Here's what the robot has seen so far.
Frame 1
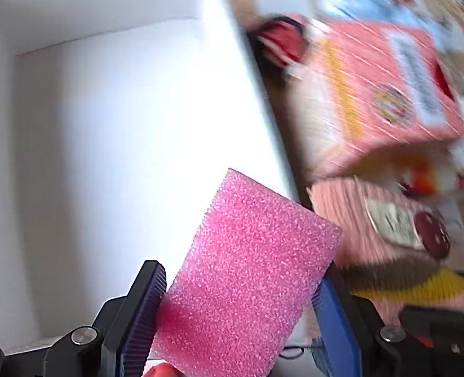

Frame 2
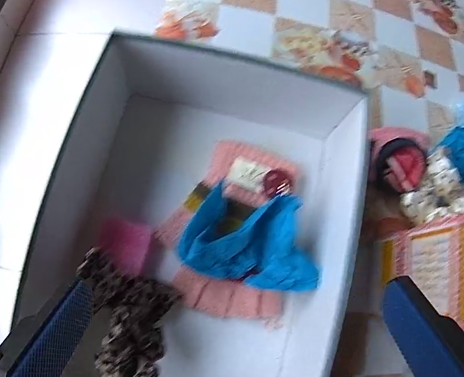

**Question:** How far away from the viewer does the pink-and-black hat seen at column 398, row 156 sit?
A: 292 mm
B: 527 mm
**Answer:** A

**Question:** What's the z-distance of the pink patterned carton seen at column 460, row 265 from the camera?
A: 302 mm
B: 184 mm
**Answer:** B

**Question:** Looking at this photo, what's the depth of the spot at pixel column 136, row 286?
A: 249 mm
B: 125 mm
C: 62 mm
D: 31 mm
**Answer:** A

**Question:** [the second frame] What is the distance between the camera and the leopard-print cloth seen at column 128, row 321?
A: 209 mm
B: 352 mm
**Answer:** A

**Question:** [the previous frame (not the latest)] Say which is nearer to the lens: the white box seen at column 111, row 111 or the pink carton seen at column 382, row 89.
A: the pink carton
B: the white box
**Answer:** A

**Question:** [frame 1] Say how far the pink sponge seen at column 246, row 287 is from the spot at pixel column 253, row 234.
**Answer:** 16 mm

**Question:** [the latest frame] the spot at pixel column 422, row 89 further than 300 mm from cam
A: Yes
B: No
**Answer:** A

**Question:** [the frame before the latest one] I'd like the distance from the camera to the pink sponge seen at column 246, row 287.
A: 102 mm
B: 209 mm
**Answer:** A

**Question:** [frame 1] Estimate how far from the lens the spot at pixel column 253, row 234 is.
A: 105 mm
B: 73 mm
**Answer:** A

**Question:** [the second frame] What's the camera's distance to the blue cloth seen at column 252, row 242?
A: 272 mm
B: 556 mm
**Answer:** A

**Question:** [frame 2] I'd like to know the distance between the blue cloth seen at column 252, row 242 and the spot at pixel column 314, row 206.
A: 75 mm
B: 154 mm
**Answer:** A

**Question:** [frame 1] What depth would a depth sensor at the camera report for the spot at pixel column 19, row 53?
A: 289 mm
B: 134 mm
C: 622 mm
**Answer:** A

